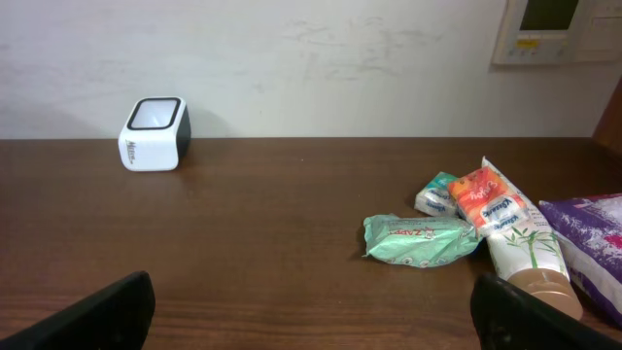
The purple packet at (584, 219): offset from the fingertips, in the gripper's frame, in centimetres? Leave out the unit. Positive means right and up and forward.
26.9, -9.6, 19.0
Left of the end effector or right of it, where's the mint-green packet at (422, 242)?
right
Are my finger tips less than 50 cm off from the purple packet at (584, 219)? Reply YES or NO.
YES.
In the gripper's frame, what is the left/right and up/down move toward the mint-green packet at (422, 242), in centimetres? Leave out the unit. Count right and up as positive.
11.3, -12.2
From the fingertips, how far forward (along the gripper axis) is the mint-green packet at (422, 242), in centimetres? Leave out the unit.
18.7
